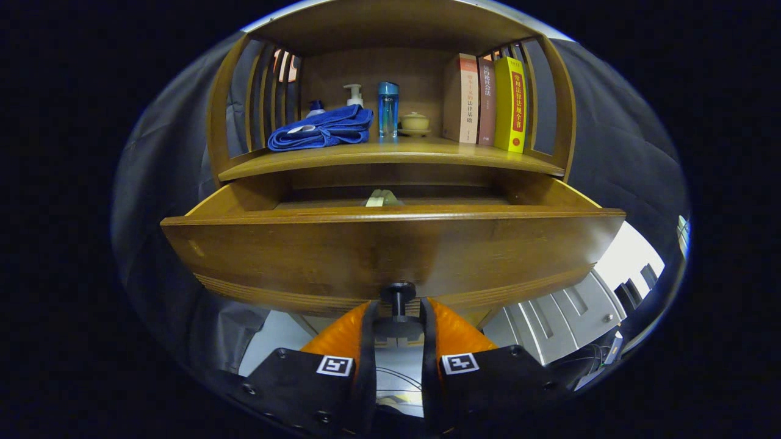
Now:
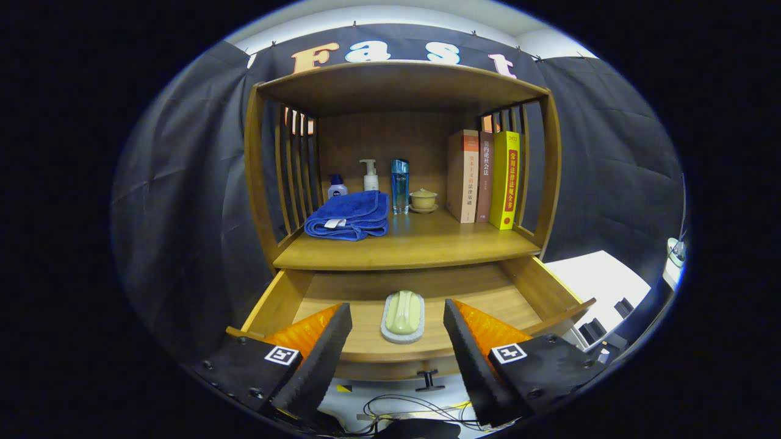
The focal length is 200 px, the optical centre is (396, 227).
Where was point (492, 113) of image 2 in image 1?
[490, 51]
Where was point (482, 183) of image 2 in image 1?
[484, 103]
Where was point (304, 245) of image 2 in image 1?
[263, 157]
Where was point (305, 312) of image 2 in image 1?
hidden
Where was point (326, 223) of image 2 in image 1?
[290, 130]
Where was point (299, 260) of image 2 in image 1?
[249, 166]
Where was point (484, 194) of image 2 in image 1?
[486, 115]
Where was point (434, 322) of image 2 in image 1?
hidden
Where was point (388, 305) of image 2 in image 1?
hidden
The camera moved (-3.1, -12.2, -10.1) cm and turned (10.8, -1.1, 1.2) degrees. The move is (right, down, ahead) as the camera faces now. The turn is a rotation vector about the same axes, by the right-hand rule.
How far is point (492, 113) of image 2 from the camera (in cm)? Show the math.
Same point in image 1: (490, 51)
Lens distortion: too large to triangulate
Estimated depth ≈ 46.4 cm
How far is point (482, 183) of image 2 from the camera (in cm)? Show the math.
Same point in image 1: (484, 103)
Lens distortion: too large to triangulate
Estimated depth ≈ 48.0 cm
